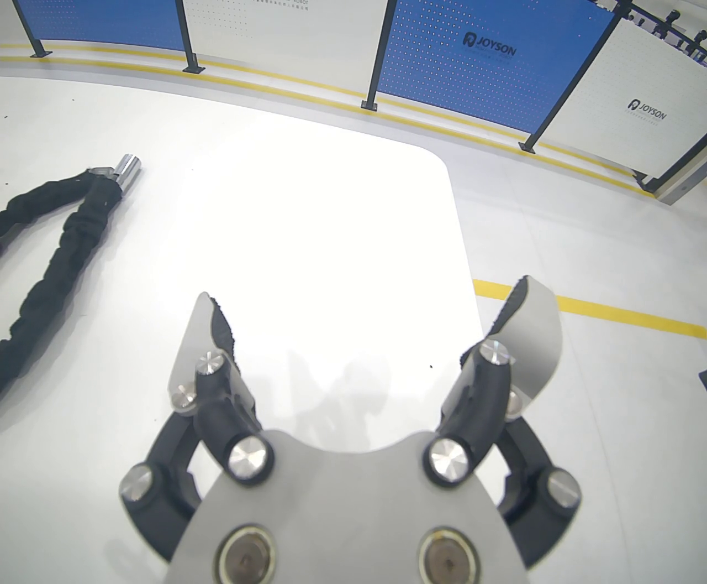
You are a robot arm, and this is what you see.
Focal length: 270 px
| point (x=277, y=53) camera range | 1.88 m |
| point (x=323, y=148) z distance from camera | 0.38 m |
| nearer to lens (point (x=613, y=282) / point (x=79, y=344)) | Point (x=79, y=344) |
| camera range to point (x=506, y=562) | 0.04 m |
